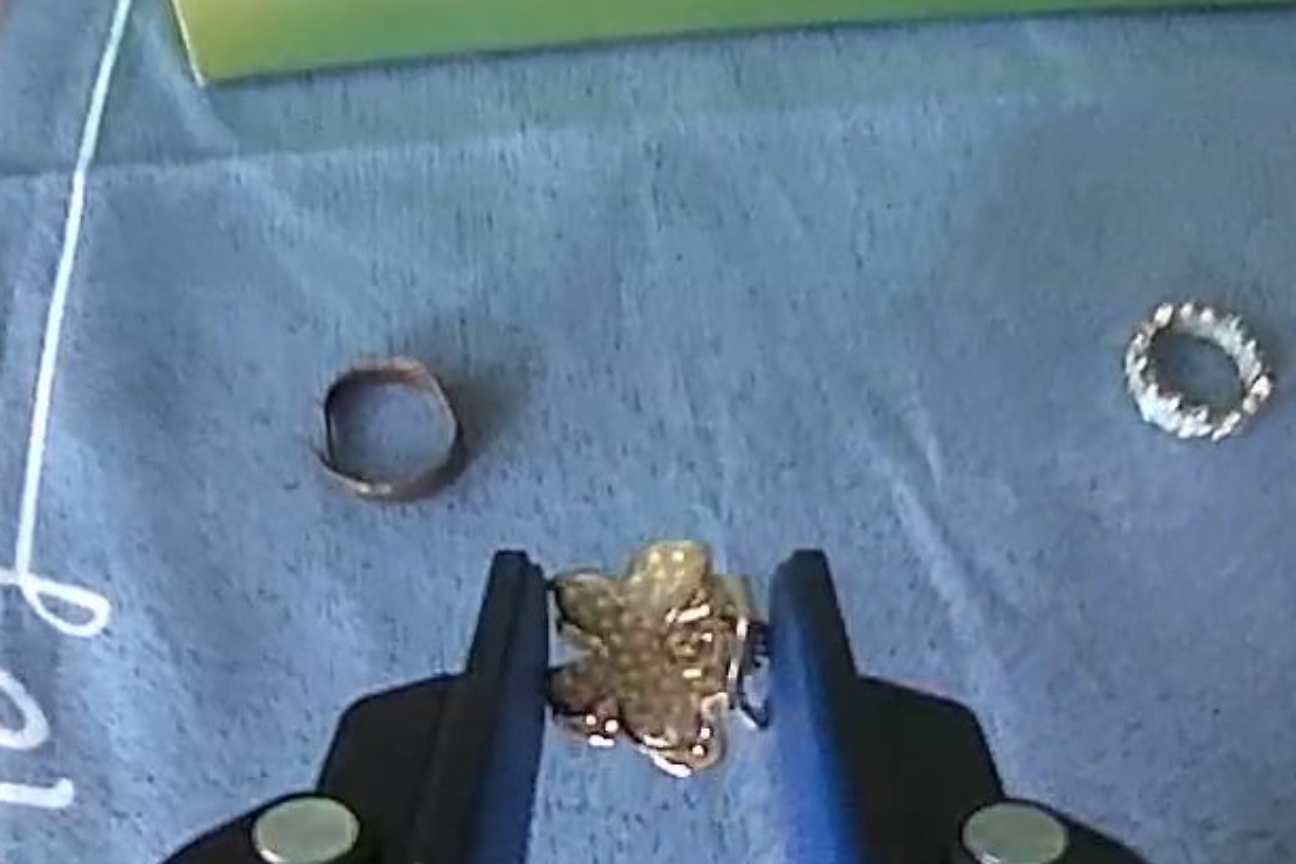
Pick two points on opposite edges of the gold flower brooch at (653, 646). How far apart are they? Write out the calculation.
Real span: about 2.2 cm
Edge pixels: (648, 760), (658, 540)
Span in pixels = sqrt((658 - 648)^2 + (760 - 540)^2) = 220 px
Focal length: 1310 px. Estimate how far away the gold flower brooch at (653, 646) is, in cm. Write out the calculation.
Depth = focal length * real span / span in pixels = 1310 * 2.2 / 220 = 13.1 cm
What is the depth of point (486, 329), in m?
0.187
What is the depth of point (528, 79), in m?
0.221
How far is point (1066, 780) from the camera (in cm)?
14.4
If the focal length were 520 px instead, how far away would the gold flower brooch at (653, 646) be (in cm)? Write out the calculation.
Depth = focal length * real span / span in pixels = 520 * 2.2 / 220 = 5.2 cm
